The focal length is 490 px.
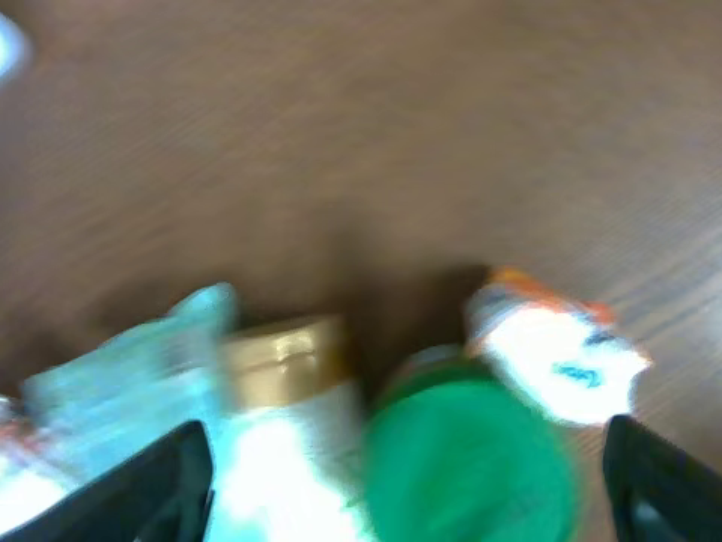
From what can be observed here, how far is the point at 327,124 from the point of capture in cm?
23.4

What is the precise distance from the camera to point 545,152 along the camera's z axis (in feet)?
0.711

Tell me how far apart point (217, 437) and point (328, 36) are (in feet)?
0.607

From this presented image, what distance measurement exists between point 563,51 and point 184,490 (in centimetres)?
22.7

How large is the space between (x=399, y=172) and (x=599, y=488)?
0.171 metres

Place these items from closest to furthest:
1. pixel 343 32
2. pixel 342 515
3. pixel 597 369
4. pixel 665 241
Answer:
pixel 597 369
pixel 342 515
pixel 665 241
pixel 343 32

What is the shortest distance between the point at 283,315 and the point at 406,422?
109mm

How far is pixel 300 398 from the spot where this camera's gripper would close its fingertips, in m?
0.094

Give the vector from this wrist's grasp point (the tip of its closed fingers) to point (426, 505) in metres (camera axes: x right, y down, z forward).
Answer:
(0.010, 0.033, 0.043)

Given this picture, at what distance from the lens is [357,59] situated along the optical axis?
0.762 ft

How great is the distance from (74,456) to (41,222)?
12.3 cm

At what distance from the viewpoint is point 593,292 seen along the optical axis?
0.693ft

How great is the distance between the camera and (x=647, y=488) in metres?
0.074

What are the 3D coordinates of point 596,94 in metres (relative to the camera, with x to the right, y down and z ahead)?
(0.108, -0.081, 0.214)

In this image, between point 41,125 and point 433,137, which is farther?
point 41,125

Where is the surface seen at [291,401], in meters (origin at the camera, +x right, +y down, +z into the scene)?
(-0.025, 0.048, 0.182)

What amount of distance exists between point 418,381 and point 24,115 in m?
0.242

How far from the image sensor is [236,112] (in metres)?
0.241

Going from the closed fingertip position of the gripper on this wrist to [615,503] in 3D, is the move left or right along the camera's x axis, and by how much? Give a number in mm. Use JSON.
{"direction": "right", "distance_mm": 38}

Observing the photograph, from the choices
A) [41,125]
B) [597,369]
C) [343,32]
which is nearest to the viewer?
[597,369]

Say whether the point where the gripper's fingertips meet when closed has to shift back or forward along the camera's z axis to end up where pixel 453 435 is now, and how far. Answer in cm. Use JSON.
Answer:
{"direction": "forward", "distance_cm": 4.3}

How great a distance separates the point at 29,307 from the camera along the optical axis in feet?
0.838

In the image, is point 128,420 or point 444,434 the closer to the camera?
point 444,434

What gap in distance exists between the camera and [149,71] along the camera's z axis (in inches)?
9.80

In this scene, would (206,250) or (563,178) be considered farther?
(206,250)

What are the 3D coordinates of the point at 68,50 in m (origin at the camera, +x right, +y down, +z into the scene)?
(-0.144, -0.109, 0.256)

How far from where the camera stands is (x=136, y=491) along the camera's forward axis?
0.073 m
